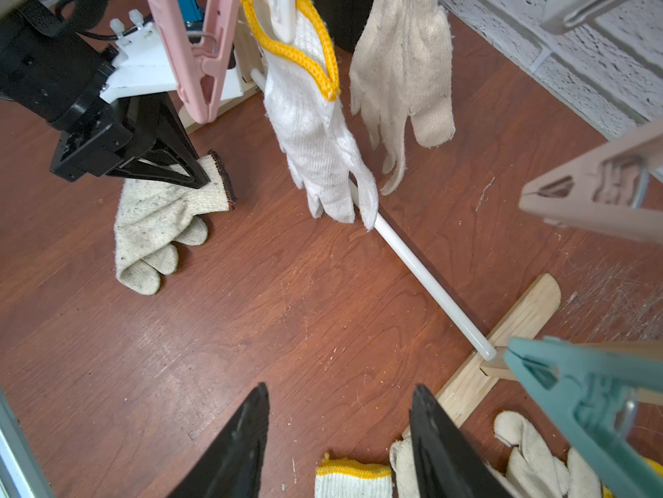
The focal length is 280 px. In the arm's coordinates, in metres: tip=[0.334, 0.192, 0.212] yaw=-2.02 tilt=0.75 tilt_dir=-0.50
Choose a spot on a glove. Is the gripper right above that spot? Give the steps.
Glove: pixel (151, 219)
Going straight down, the gripper lands at: (333, 356)
Gap right in the picture ~ -0.189 m
Gap up in the picture ~ 0.125 m
Picture right, in the arm's axes = (cos(yaw), sin(yaw)) = (cos(-2.02), sin(-2.02)) = (-0.434, -0.901)
Picture up, in the arm's axes = (-sin(yaw), cos(yaw)) = (0.901, -0.434)
Move = gap right * picture right + gap up * picture up = -0.189 * (-0.434, -0.901) + 0.125 * (0.901, -0.434) = (0.195, 0.116) m
Goal = tip + move = (0.334, 0.192) + (0.195, 0.116) = (0.529, 0.308) m
Length of the move = sqrt(0.195**2 + 0.116**2) = 0.227 m
Lined up (within 0.02 m)? 0.227 >= 0.02, so no
